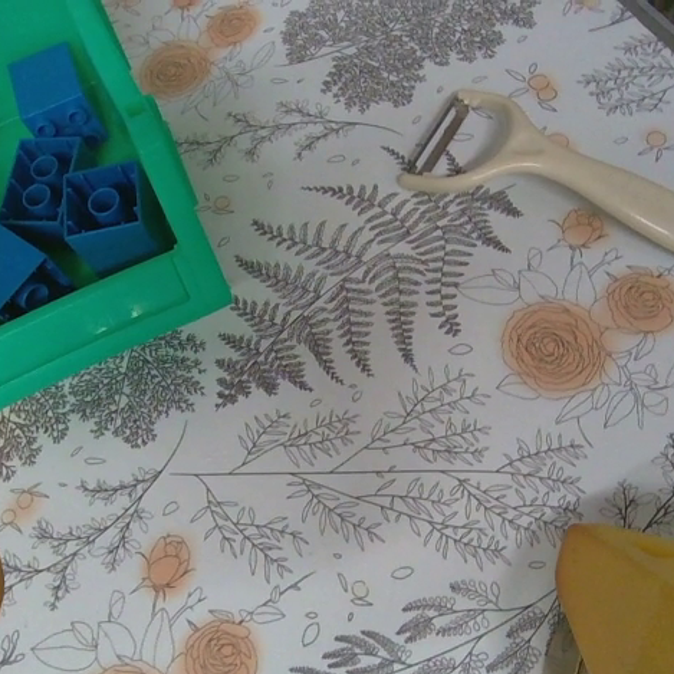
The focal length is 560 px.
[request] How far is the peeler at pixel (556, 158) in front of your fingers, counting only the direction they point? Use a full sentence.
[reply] The fingertips would draw level with the peeler at pixel (556, 158) after a forward move of 0.170 meters.
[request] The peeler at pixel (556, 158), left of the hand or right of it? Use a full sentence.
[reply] To reach the peeler at pixel (556, 158), the hand has to go right.
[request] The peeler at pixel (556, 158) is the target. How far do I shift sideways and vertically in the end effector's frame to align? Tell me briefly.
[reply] Shift 0.117 meters right and 0.044 meters up.
